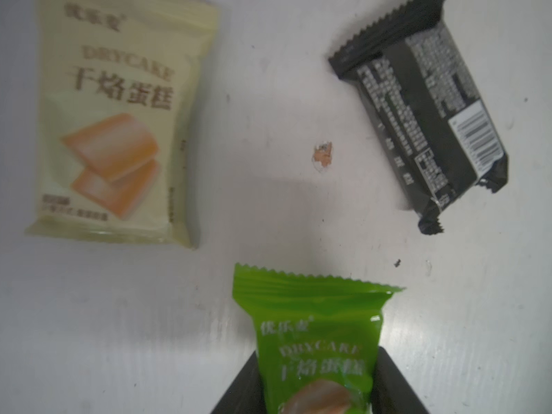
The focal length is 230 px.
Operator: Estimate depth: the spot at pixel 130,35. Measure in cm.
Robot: 8.8
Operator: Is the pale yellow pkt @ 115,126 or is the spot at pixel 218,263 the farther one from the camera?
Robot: spot at pixel 218,263
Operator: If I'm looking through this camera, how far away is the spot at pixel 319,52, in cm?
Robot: 10.0
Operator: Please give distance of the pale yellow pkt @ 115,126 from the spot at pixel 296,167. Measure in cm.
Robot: 6.9
